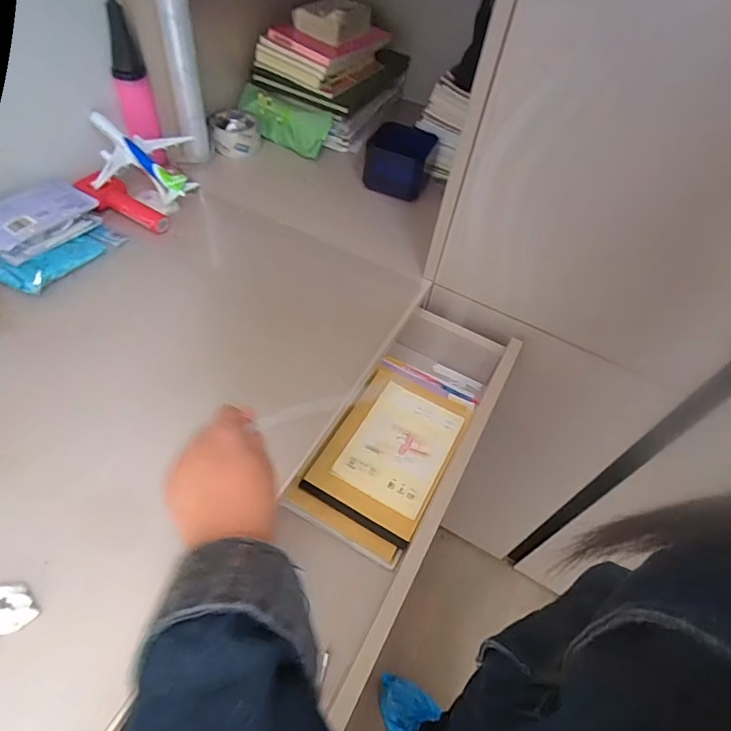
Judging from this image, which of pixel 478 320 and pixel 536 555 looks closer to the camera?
pixel 478 320

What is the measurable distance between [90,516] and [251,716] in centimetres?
73.7

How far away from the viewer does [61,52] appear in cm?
65.1

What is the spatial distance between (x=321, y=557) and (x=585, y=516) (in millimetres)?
595

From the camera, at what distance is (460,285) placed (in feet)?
2.350

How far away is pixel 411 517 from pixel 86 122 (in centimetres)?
74.3

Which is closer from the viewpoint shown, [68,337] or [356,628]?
[356,628]

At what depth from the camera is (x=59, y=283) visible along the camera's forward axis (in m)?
0.661

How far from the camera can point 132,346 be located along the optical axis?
77.1 cm

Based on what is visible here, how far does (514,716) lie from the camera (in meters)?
0.279

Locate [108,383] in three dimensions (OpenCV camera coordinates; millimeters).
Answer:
(-424, 30, 775)

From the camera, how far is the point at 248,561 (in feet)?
0.860

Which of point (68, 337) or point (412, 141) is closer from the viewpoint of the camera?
point (68, 337)

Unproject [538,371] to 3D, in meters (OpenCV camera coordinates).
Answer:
(0.293, 0.011, 0.825)

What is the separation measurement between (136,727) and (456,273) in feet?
2.030

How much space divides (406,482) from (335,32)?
805mm

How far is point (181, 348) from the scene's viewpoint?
0.809 meters

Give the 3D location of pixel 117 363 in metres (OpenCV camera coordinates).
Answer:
(-0.407, -0.003, 0.771)

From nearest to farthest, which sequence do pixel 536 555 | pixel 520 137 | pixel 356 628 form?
pixel 520 137
pixel 356 628
pixel 536 555

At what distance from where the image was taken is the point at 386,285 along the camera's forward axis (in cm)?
78.5

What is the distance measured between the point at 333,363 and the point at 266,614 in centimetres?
67.3

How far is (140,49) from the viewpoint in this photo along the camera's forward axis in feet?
2.360

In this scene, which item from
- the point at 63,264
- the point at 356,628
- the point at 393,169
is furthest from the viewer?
the point at 393,169
